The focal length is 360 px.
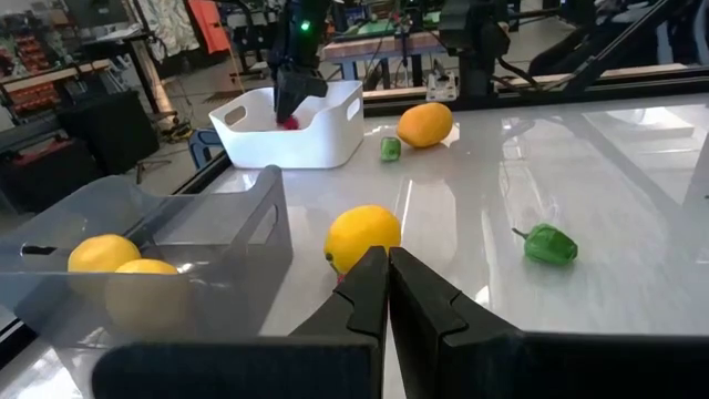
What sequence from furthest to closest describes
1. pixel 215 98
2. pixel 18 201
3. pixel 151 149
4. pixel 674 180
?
pixel 215 98, pixel 151 149, pixel 18 201, pixel 674 180

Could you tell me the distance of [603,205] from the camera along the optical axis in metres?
0.322

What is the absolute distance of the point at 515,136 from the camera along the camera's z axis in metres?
0.474

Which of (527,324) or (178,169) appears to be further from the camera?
(178,169)

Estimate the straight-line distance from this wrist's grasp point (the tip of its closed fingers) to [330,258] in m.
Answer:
0.167

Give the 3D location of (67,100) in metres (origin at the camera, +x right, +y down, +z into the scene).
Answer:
(-2.595, -0.917, 3.176)

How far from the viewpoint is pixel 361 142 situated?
536 mm

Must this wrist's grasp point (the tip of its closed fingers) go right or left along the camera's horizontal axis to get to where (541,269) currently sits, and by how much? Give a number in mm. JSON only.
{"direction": "right", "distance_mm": 128}

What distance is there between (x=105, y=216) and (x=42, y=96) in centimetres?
382.7

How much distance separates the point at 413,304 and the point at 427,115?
419 millimetres

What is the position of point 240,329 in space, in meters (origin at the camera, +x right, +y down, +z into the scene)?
(-0.078, 0.085, 0.239)

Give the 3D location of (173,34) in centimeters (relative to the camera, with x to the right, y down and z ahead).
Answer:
(-214.6, -196.1, 415.7)

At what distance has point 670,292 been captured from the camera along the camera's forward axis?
234 millimetres

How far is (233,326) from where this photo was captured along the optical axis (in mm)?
234

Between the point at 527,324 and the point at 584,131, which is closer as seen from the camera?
the point at 527,324

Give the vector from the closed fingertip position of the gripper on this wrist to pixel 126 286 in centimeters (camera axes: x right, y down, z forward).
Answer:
(-14.8, 3.1, 10.3)

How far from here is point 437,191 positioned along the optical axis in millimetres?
388

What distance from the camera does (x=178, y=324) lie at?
22.7cm

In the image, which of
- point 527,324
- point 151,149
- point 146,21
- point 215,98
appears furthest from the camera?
point 215,98

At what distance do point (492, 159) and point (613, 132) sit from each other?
161 millimetres

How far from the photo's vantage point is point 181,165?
9.737ft

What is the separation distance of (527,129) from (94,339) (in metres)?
0.522

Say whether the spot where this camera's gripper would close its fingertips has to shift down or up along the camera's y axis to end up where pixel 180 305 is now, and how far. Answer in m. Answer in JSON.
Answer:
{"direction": "down", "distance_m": 0.043}

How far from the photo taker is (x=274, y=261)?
11.12 inches

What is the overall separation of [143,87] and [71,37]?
26.12 inches

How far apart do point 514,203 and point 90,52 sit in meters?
4.117

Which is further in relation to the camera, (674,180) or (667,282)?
(674,180)
